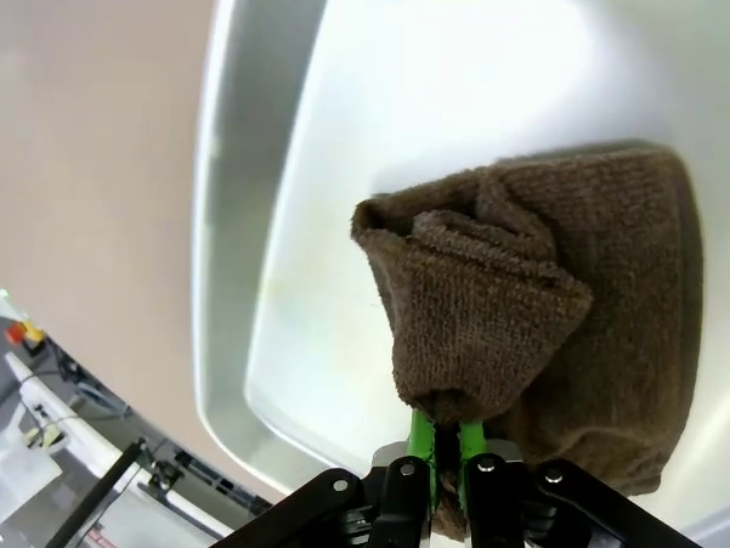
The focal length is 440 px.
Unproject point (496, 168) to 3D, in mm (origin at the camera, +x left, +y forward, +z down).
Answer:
(-33, 106, -27)

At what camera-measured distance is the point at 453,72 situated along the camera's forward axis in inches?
4.01

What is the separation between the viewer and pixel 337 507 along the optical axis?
0.09m

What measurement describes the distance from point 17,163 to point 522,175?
0.957ft

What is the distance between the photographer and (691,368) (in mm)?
114

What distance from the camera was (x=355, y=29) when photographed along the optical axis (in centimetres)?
10.5

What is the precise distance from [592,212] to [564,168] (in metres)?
0.01

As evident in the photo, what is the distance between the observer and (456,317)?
0.11m

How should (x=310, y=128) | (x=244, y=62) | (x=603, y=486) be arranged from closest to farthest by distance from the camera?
1. (x=603, y=486)
2. (x=244, y=62)
3. (x=310, y=128)

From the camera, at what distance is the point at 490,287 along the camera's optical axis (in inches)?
4.16

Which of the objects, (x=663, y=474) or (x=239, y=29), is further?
(x=663, y=474)

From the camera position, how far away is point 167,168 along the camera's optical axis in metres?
0.16

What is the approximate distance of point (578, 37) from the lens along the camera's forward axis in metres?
0.08

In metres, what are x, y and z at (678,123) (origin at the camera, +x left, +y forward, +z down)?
(-0.075, 0.083, -0.037)

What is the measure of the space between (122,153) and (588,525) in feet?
0.69

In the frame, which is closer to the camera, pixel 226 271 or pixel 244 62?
pixel 244 62

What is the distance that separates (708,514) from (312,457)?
226 mm

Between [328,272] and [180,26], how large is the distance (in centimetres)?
10.1

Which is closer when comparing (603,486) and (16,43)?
(603,486)

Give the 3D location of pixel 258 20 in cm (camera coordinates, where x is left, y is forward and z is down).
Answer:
(2.6, 9.6, -6.4)

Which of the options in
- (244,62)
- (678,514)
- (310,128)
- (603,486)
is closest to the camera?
(603,486)

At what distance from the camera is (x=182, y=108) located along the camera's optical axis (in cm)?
14.3

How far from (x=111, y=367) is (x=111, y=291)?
12.2 cm
